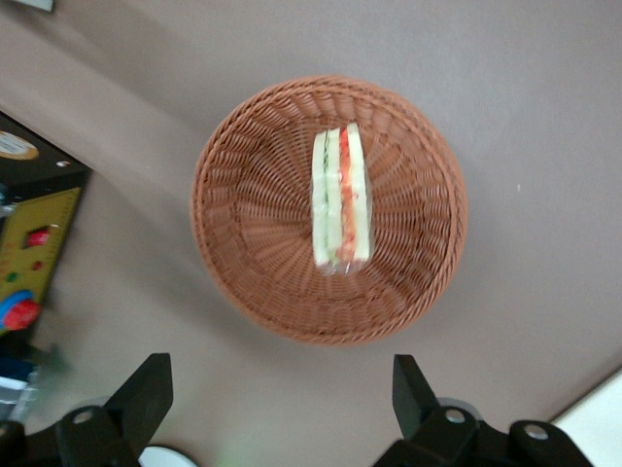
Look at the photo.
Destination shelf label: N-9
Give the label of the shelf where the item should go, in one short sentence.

The item should go to shelf N-9.

Quick one: depth of the sandwich located at (340,199), in cm?

34.1 cm or so.

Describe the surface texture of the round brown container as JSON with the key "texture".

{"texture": "woven"}

Work out how far point (128,262) is from the camera's viewpoint. (Unit: cm)

It's roughly 51.7 cm from the lens.

Depth reading at point (14,226), in cm?

Looks like 40.1 cm.

Report the point-to-point distance between the sandwich located at (340,199) and point (128,262). (Unit: cm)

Somewhere around 33.6 cm.

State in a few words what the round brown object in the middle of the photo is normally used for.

Holding or carrying items

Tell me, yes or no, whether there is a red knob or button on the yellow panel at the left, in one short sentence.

Yes, there is a red one on the yellow panel.

